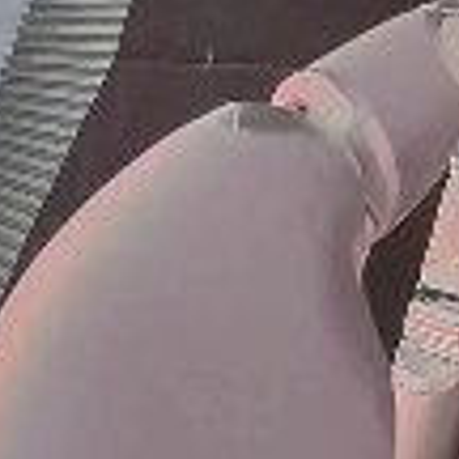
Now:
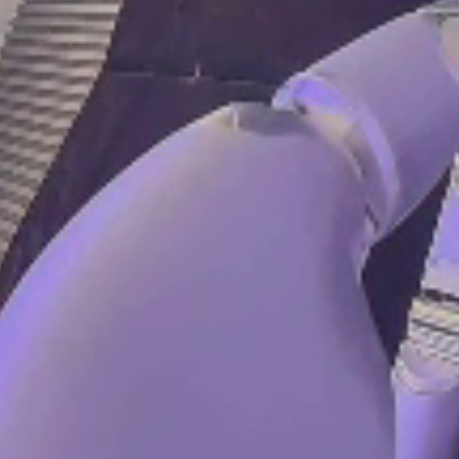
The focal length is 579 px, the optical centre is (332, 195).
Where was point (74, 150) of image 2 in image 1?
[88, 142]
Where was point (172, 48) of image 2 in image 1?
[184, 36]
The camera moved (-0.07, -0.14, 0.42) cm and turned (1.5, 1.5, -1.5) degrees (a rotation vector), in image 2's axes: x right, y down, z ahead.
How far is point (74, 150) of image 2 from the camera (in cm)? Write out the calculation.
In image 1: (88, 142)
Lens distortion: too large to triangulate
Depth by eye ≈ 139.6 cm
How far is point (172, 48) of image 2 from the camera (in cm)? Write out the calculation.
In image 1: (184, 36)
Lens distortion: too large to triangulate
Depth by eye ≈ 133.6 cm
